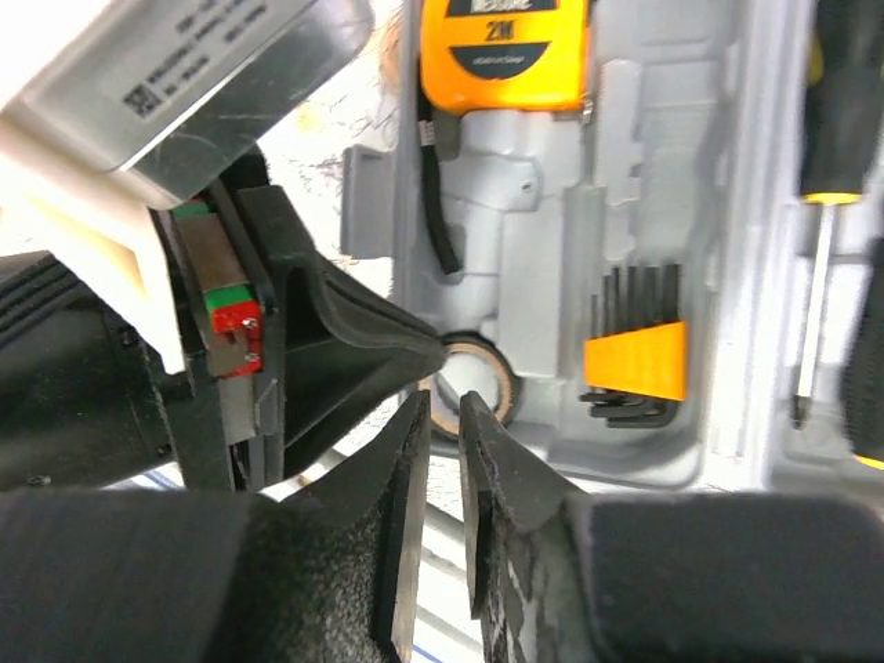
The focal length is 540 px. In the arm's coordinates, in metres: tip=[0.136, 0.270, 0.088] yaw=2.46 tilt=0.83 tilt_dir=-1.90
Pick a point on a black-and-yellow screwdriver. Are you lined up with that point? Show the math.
Black-and-yellow screwdriver: at (846, 90)
Going straight down, the gripper lands at: (506, 367)
Gap right in the picture ~ 0.105 m
Gap up in the picture ~ 0.090 m
Picture right, in the arm's axes = (cos(yaw), sin(yaw)) = (cos(2.46), sin(2.46)) = (-0.777, 0.630)
Picture up, in the arm's axes = (-sin(yaw), cos(yaw)) = (-0.630, -0.777)
Move = gap right * picture right + gap up * picture up = 0.105 * (-0.777, 0.630) + 0.090 * (-0.630, -0.777) = (-0.138, -0.004) m
Goal = tip + move = (0.136, 0.270) + (-0.138, -0.004) = (-0.002, 0.266) m
Length of the move = sqrt((-0.138)**2 + (-0.004)**2) = 0.138 m
Lined up (within 0.02 m)? 0.138 >= 0.02, so no
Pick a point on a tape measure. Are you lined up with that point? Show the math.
Tape measure: at (492, 54)
Going straight down, the gripper lands at: (506, 367)
Gap right in the picture ~ -0.003 m
Gap up in the picture ~ 0.113 m
Picture right, in the arm's axes = (cos(yaw), sin(yaw)) = (cos(2.46), sin(2.46)) = (-0.777, 0.630)
Picture up, in the arm's axes = (-sin(yaw), cos(yaw)) = (-0.630, -0.777)
Move = gap right * picture right + gap up * picture up = -0.003 * (-0.777, 0.630) + 0.113 * (-0.630, -0.777) = (-0.069, -0.090) m
Goal = tip + move = (0.136, 0.270) + (-0.069, -0.090) = (0.067, 0.180) m
Length of the move = sqrt((-0.069)**2 + (-0.090)**2) = 0.113 m
Lined up (within 0.02 m)? 0.113 >= 0.02, so no
